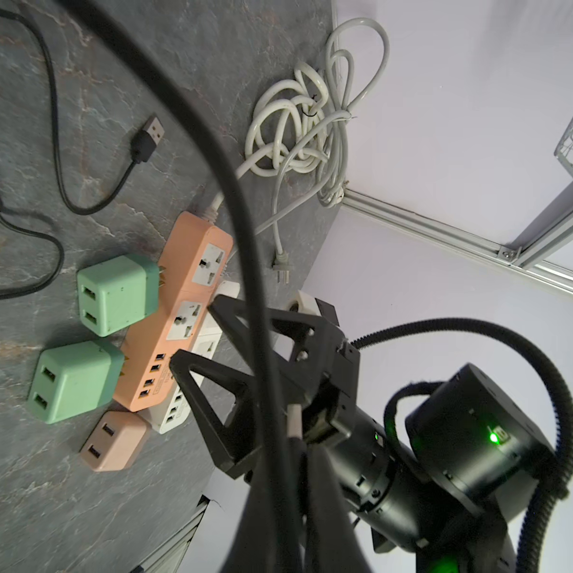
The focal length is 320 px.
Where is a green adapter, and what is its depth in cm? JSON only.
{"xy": [116, 285], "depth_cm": 20.7}
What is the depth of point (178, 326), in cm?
27.7
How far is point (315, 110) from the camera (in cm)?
36.6
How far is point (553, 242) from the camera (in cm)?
55.0
